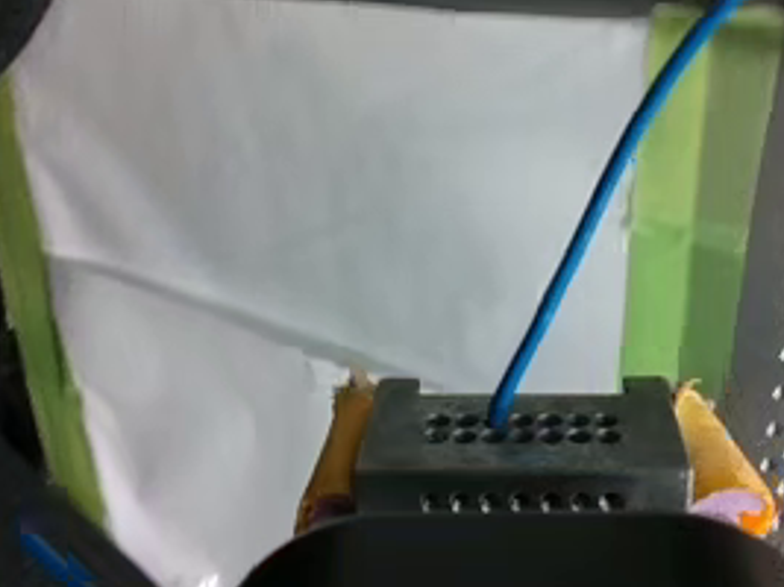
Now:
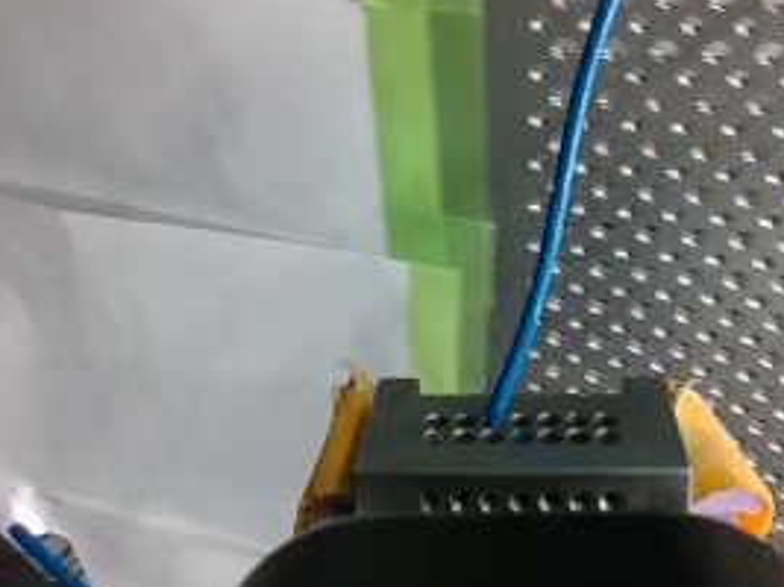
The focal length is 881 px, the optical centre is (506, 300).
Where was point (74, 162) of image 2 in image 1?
[331, 314]
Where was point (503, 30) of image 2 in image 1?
[762, 270]
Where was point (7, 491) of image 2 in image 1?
[196, 579]
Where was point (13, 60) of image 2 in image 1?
[297, 223]
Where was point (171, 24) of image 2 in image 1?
[447, 218]
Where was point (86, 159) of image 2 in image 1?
[342, 314]
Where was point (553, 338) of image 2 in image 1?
hidden
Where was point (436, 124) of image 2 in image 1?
[678, 339]
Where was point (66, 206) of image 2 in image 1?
[314, 349]
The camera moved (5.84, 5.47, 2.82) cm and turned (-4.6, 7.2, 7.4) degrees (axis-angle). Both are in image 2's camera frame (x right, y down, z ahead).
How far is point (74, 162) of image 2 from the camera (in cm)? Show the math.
In image 1: (331, 314)
Lens distortion: small
Corrected for the turn = (331, 314) rotated by (4.6, -7.2, -7.4) degrees = (211, 273)
Shift in x = 211 - 74 = 137 px
Pixels from centre = 211 - 506 = -295 px
Depth = (focal length * move right - pixels from centre * move ahead) / shift = (881 * 5.84 - (-295) * 2.82) / 137 = (5145.04 - (-831.9)) / 137 = 5976.94 / 137 = 43.6 cm
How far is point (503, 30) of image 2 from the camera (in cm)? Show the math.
In image 1: (762, 270)
Lens distortion: small
Corrected for the turn = (762, 270) rotated by (4.6, -7.2, -7.4) degrees = (637, 176)
Shift in y = 176 - 30 = 146 px
Pixels from centre = 176 - 300 = -124 px
Depth = (focal length * move down - pixels from centre * move ahead) / shift = (881 * 5.47 - (-124) * 2.82) / 146 = (4819.07 - (-349.68)) / 146 = 5168.75 / 146 = 35.4 cm
